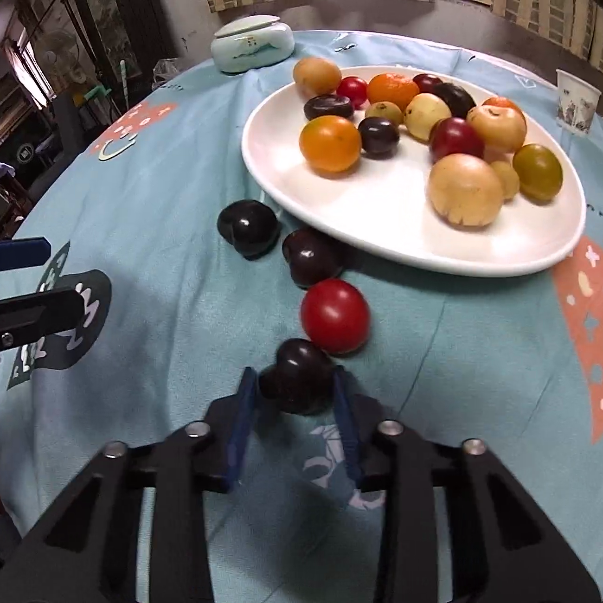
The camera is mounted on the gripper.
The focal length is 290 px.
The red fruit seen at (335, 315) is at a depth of 11.3 centimeters.
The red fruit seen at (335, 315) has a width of 2.8 centimeters.
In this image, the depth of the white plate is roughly 15.4 centimeters.
